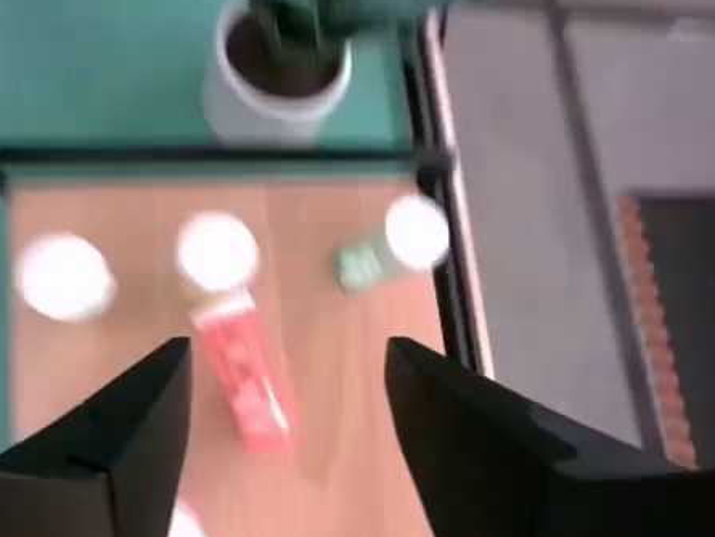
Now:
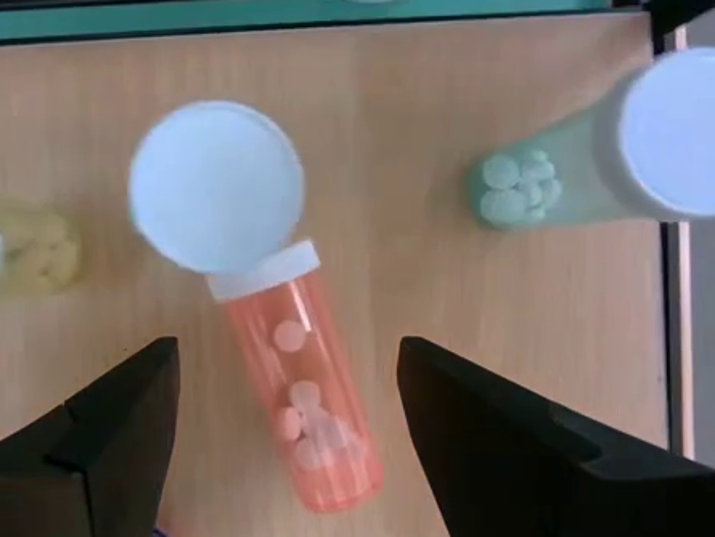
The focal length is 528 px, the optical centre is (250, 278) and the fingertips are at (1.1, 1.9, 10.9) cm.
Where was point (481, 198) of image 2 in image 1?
[340, 274]
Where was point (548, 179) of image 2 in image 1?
[372, 261]
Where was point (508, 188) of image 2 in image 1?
[354, 268]
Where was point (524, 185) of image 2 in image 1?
[362, 266]
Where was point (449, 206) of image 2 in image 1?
[323, 278]
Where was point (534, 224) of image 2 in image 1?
[368, 287]
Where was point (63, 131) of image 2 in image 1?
[100, 232]
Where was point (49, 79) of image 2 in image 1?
[92, 203]
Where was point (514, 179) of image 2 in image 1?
[357, 262]
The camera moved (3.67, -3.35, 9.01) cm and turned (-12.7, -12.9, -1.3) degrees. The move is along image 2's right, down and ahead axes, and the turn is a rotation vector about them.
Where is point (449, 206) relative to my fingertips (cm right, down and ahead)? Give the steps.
Same point in image 1: (323, 278)
Lens distortion: small
Without the rotation = (323, 278) rotated by (12.7, 12.9, 1.3) degrees = (456, 158)
Disparity in y = 158 - 206 = -48 px
Pixels from centre = 158 - 278 = -120 px
Depth = (focal length × move down - pixels from centre × move ahead) / disparity = (528 × (-3.35) - (-120) × 9.01) / (-48) = (-1768.8 - (-1081.2)) / (-48) = -687.6 / (-48) = 14.3 cm
Right of the camera = (x - centre x) × depth / focal length = (449 - 250) × 14.3 / 528 = 5.4 cm
Down from the camera = (y - centre y) × depth / focal length = (206 - 278) × 14.3 / 528 = -2.0 cm
Offset = (right, down, depth) - fingertips = (5.4, -2.0, 14.3) - (1.1, 1.9, 10.9) = (4.3, -3.9, 3.4) cm
Between the fingers? no
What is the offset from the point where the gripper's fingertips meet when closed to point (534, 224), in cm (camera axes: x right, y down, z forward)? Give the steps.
Same point in image 1: (368, 287)
Lens distortion: small
Without the rotation = (368, 287) rotated by (12.7, 12.9, 1.3) degrees = (508, 168)
Disparity in y = 168 - 224 = -56 px
Pixels from centre = 168 - 278 = -110 px
Depth = (focal length × move down - pixels from centre × move ahead) / disparity = (528 × (-3.35) - (-110) × 9.01) / (-56) = (-1768.8 - (-991.1)) / (-56) = -777.7 / (-56) = 13.9 cm
Right of the camera = (x - centre x) × depth / focal length = (534 - 250) × 13.9 / 528 = 7.5 cm
Down from the camera = (y - centre y) × depth / focal length = (224 - 278) × 13.9 / 528 = -1.4 cm
Offset = (right, down, depth) - fingertips = (7.5, -1.4, 13.9) - (1.1, 1.9, 10.9) = (6.4, -3.3, 3.0) cm
Between the fingers? no
